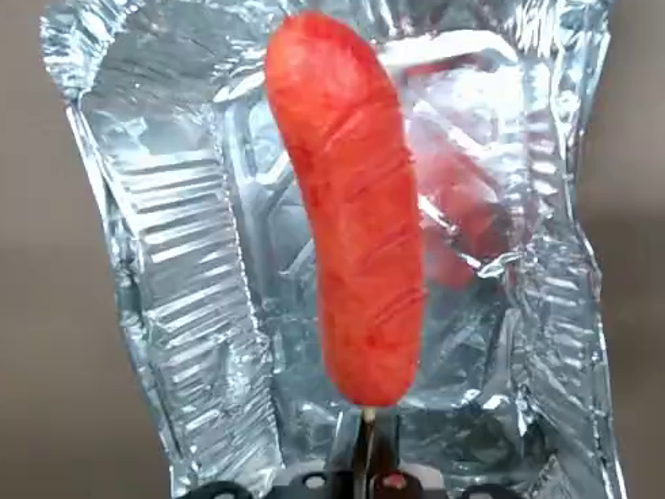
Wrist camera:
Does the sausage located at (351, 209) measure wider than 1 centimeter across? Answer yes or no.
yes

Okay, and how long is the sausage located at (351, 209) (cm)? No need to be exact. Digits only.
9

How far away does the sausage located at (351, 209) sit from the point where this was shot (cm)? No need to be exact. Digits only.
11

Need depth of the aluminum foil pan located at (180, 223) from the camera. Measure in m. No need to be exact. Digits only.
0.18

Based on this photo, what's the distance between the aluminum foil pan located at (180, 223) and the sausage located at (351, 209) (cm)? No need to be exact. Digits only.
9

